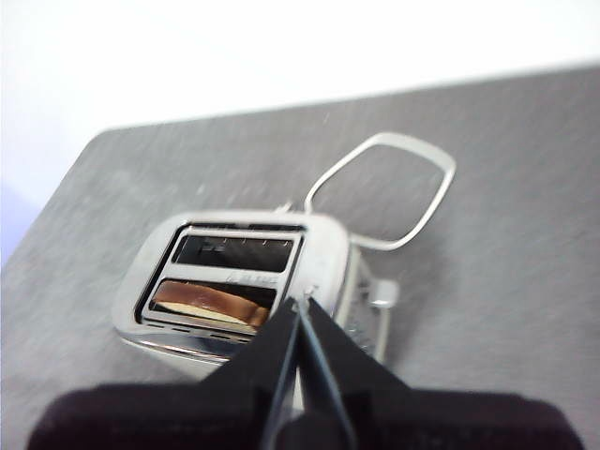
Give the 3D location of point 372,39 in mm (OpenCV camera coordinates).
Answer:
(101, -286, 659)

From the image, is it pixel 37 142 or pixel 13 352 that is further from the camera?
pixel 37 142

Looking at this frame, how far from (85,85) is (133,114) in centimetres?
11.2

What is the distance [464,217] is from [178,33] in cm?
57.9

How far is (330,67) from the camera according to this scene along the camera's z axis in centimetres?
72.4

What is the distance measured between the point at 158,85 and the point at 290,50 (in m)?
0.32

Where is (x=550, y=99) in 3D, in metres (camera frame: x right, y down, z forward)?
(0.342, -0.174, 0.596)

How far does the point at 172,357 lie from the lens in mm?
412

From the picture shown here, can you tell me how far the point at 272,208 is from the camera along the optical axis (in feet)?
2.25

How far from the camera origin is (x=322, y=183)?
675 mm

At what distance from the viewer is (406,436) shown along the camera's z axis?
2.12 inches

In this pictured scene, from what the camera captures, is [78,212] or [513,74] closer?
[513,74]

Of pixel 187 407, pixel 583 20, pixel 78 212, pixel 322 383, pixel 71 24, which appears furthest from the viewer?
pixel 78 212

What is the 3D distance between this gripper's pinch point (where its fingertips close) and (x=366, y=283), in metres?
0.27

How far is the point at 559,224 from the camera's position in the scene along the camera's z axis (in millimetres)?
498

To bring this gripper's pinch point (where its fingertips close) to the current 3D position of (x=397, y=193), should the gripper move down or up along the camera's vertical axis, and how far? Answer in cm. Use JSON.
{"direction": "up", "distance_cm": 7.0}

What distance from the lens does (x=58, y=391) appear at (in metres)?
0.63

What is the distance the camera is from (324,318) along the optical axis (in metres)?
0.11

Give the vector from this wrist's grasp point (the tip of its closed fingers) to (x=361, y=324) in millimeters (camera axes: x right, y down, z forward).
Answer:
(50, 68, 260)

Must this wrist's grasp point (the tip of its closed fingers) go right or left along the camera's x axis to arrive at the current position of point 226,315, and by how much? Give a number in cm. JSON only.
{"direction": "left", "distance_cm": 6.7}

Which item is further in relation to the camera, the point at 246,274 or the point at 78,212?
the point at 78,212

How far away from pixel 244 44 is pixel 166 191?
1.006ft

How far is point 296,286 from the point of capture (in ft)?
1.20

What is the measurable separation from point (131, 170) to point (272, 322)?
2.873 feet

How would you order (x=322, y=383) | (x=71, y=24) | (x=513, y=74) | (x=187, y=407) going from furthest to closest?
(x=71, y=24)
(x=513, y=74)
(x=322, y=383)
(x=187, y=407)

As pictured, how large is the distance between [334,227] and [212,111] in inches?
24.07

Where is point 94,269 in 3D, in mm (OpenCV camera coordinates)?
(-381, 82, 760)
